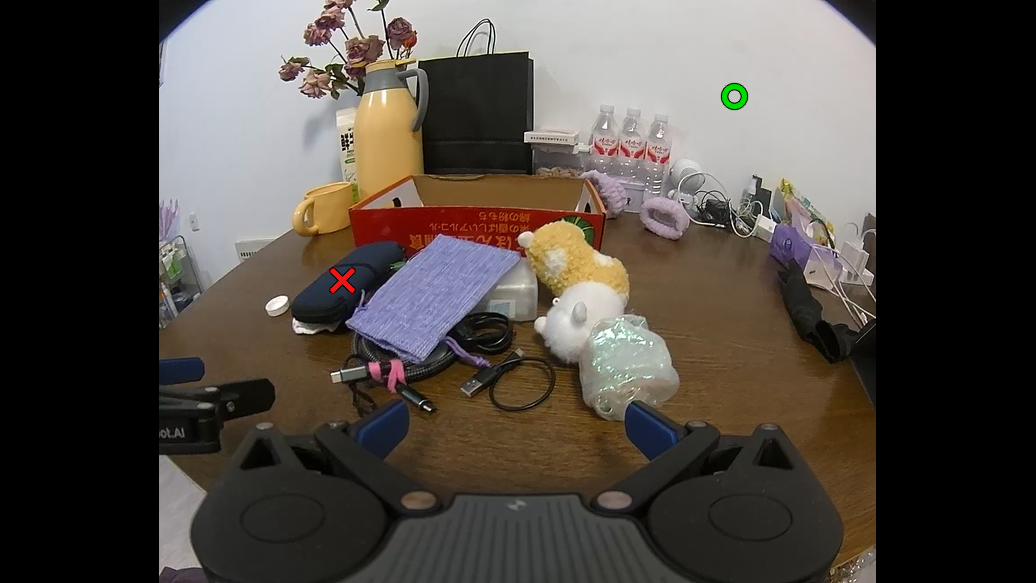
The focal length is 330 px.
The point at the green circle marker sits 53.2 centimetres from the camera.
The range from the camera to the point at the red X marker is 27.8 centimetres.
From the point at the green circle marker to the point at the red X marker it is 88.5 centimetres.
